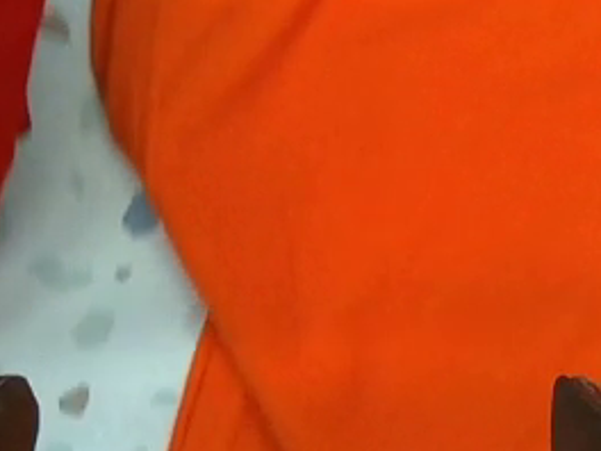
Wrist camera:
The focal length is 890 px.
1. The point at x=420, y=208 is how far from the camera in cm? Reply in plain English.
The depth of the point at x=420, y=208 is 29.2 cm.
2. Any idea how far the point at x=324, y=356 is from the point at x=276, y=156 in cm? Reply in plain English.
The point at x=276, y=156 lies at a distance from the point at x=324, y=356 of about 6.6 cm.
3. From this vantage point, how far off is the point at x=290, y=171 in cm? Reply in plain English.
Judging by eye, the point at x=290, y=171 is 28.8 cm from the camera.
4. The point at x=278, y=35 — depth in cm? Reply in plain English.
Measured from the camera, the point at x=278, y=35 is 28.8 cm away.
